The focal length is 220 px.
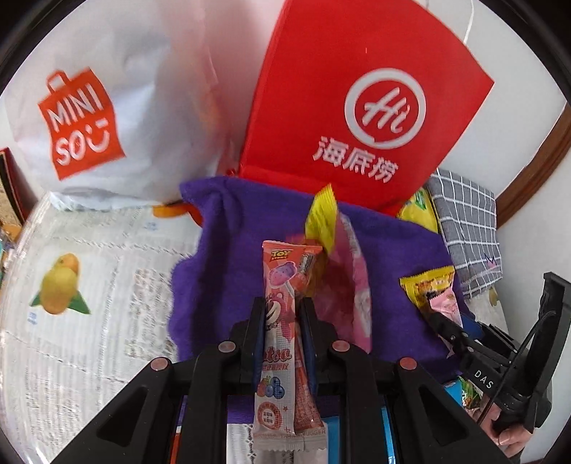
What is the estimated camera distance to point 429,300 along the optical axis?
0.197 metres

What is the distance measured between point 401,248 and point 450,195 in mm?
165

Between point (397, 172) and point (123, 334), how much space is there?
308 millimetres

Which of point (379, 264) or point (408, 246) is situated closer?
point (379, 264)

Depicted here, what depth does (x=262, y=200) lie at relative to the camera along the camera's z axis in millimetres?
225

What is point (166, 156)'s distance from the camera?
160mm

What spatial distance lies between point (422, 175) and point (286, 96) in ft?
0.601

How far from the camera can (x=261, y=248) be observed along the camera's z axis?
214 millimetres

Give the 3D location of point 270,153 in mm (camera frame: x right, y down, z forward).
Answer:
(-14, -75, 204)

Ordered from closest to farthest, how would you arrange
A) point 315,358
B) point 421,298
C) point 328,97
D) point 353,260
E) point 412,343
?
point 315,358
point 353,260
point 328,97
point 412,343
point 421,298

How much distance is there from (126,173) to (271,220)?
0.150 metres

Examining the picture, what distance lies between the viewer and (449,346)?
0.494 ft

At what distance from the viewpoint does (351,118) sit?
6.81 inches

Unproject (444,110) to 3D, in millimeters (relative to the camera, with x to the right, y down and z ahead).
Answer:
(159, -125, 155)

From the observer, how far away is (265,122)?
0.176 meters

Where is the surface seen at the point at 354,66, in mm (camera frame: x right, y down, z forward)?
(55, -132, 133)

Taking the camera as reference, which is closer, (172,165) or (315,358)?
(315,358)

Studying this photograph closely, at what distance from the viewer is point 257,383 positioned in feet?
0.204

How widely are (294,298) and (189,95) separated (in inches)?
6.36

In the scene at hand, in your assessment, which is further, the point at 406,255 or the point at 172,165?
the point at 406,255

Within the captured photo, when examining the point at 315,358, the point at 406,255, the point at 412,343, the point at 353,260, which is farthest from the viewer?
the point at 406,255

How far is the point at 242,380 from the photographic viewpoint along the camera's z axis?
60 mm

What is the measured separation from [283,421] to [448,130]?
0.279m
